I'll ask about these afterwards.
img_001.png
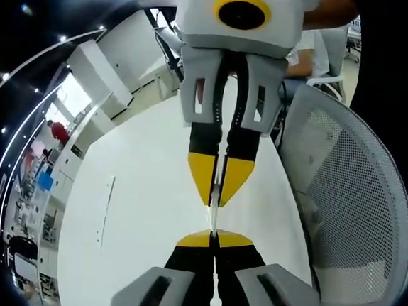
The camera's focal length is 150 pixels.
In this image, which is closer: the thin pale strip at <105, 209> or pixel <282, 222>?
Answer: pixel <282, 222>
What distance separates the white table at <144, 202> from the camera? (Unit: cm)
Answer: 39.7 centimeters
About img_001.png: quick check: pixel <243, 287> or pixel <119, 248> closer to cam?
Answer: pixel <243, 287>
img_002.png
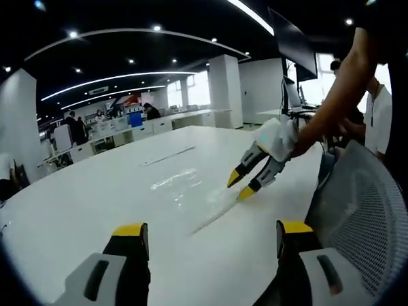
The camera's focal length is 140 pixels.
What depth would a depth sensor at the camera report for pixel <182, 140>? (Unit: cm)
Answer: 95.6 centimeters
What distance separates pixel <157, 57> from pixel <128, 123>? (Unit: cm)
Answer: 296.3 centimeters
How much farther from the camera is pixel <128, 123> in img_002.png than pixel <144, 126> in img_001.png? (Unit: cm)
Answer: 180.1 centimeters
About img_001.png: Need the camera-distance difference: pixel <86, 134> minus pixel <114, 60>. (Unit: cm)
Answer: -90.4 centimeters
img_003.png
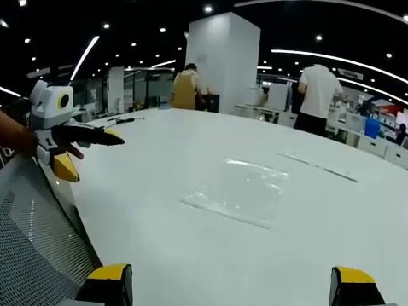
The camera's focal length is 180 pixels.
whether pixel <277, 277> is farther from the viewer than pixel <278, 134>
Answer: no
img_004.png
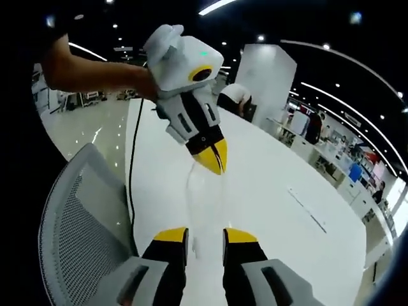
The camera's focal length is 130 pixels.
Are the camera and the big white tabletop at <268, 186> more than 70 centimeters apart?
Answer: no
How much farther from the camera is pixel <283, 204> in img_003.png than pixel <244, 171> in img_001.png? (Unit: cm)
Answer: 16.1 centimeters
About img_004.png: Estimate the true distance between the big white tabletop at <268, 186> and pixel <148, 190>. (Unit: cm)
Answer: 40.8 centimeters
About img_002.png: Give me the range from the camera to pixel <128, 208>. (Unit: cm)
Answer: 32.6 centimeters
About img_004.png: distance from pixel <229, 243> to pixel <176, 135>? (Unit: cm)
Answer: 14.5 centimeters
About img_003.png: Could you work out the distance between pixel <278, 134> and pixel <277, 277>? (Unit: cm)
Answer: 63.6 centimeters
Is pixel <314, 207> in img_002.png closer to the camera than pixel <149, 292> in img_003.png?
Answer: no
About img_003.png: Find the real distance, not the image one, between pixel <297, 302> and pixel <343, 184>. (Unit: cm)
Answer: 34.0 centimeters
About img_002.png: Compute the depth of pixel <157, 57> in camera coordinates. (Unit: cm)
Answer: 391.4 centimeters
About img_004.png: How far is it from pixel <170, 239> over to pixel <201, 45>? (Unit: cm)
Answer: 17.5 centimeters
